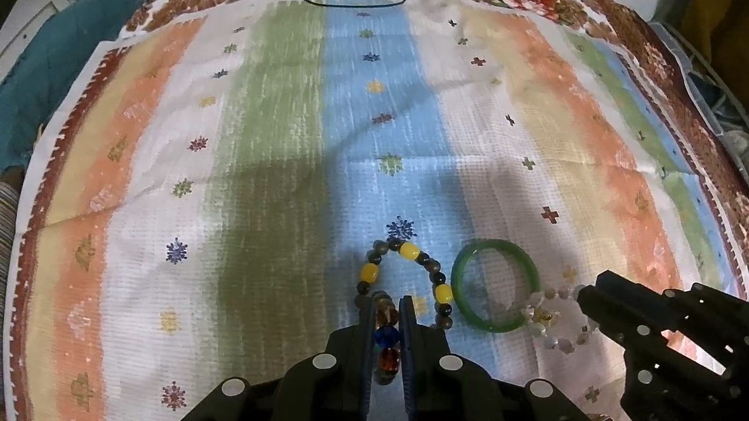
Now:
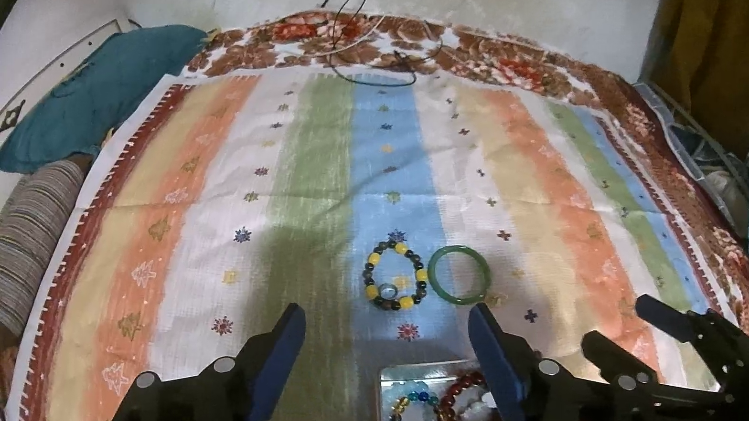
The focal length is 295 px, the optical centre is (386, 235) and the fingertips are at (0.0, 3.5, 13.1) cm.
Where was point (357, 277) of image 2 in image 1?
[345, 306]
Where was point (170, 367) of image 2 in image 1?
out of view
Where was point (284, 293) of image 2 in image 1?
[240, 348]
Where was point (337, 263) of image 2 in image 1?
[313, 286]
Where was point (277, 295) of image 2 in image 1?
[231, 352]
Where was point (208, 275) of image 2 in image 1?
[142, 320]
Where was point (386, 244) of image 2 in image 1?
[386, 245]
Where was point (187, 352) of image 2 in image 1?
out of view
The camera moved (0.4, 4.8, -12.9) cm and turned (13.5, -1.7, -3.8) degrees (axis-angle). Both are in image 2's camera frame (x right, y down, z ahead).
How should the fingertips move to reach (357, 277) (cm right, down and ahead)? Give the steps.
Match in image 1: (345, 306)
Lens distortion: small
With the camera's turn undone = (345, 306) rotated by (-13.5, 1.7, 3.8) degrees = (343, 382)
Shift in y = 382 - 277 = 105 px
Pixels from centre = 382 - 235 = 147 px
Depth = (focal length * move down - pixels from centre * move ahead) / shift = (295 * 4.8 - 147 * (-12.9)) / 105 = (1416 - (-1896.3)) / 105 = 3312.3 / 105 = 31.5 cm
Right of the camera = (x - centre x) * depth / focal length = (357 - 386) * 31.5 / 295 = -3.1 cm
Down from the camera = (y - centre y) * depth / focal length = (277 - 235) * 31.5 / 295 = 4.5 cm
From the fingertips = (right, down, depth) - fingertips = (-3.1, 4.5, 31.5) - (0.0, 3.5, 13.1) = (-3.1, 1.0, 18.4) cm
Would the fingertips close on that exact spot? no
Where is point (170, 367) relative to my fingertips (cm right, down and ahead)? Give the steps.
Match in image 1: out of view, so can't triangulate
Depth by eye ≈ 21.0 cm
Right of the camera ≈ -21.3 cm
Down from the camera ≈ 13.0 cm
From the fingertips = (right, down, depth) - fingertips = (-21.3, 13.0, 21.0) - (0.0, 3.5, 13.1) = (-21.3, 9.5, 7.9) cm
Would the fingertips close on that exact spot? no
